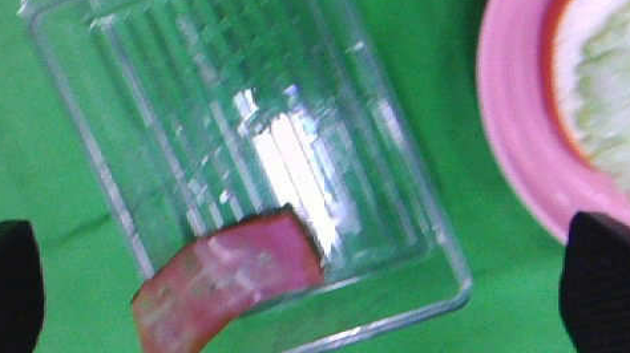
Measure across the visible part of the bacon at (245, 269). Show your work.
True size ≈ 9.4 cm
Edge pixels: (141, 345), (303, 227)
Size in pixels = √((303 − 141)² + (345 − 227)²) = 200 px
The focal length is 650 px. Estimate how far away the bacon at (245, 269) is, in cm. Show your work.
Distance = focal length × true size ÷ size in pixels = 650 × 9.4 ÷ 200 = 30.6 cm
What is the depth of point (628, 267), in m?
0.10
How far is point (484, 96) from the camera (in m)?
0.29
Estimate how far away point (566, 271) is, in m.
0.12
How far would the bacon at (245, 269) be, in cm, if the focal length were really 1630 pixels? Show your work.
Distance = focal length × true size ÷ size in pixels = 1630 × 9.4 ÷ 200 = 76.6 cm
